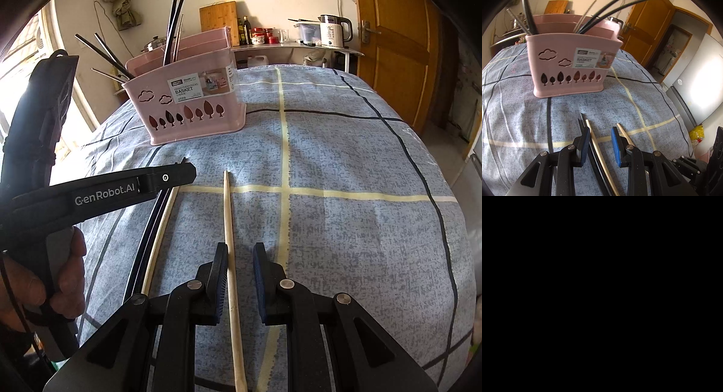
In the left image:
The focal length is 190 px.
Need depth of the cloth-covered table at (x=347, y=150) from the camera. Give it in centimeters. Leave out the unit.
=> 16.9
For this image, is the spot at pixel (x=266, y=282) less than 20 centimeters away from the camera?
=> yes
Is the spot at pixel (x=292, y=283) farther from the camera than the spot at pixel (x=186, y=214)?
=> no
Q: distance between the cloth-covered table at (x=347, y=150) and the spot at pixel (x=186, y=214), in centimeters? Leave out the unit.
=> 17.4
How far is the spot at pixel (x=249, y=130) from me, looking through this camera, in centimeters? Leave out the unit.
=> 22.1
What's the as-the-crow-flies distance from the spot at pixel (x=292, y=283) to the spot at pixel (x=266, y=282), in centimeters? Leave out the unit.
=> 1.2
